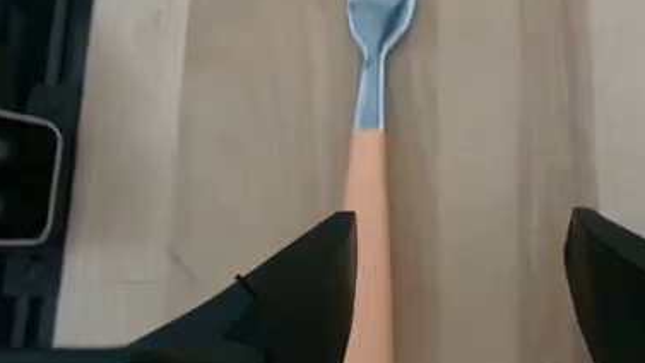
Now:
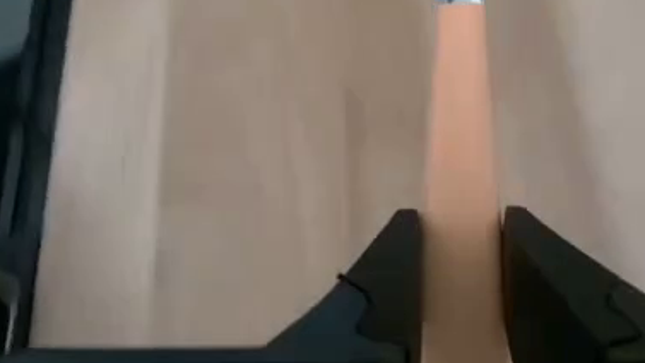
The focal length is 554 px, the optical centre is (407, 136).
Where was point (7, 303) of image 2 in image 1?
[56, 139]
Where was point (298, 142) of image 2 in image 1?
[310, 22]
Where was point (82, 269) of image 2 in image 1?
[117, 119]
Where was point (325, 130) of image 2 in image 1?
[336, 13]
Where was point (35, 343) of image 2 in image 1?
[78, 177]
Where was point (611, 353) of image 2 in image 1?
on the gripper
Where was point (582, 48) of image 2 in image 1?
out of view
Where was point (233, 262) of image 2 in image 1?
[245, 126]
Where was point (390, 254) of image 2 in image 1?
on the gripper
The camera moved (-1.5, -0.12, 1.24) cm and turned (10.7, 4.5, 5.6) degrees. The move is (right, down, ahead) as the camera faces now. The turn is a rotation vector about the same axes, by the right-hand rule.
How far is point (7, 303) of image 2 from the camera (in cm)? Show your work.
Match in image 1: (56, 139)
Lens distortion: small
Corrected for the turn = (56, 139) rotated by (-10.7, -4.5, -5.6) degrees = (-11, 287)
Parallax in x = -11 - 7 = -18 px
Pixels from centre = -11 - 407 = -418 px
Depth = (focal length · move right - pixels from centre · move ahead) / parallax = (554 · (-1.5) - (-418) · 1.24) / (-18) = (-831 - (-518.32)) / (-18) = -312.68 / (-18) = 17.4 cm
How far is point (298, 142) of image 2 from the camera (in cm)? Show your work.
Match in image 1: (310, 22)
Lens distortion: small
Corrected for the turn = (310, 22) rotated by (-10.7, -4.5, -5.6) degrees = (261, 138)
Parallax in x = 261 - 298 = -37 px
Pixels from centre = 261 - 407 = -146 px
Depth = (focal length · move right - pixels from centre · move ahead) / parallax = (554 · (-1.5) - (-146) · 1.24) / (-37) = (-831 - (-181.04)) / (-37) = -649.96 / (-37) = 17.6 cm
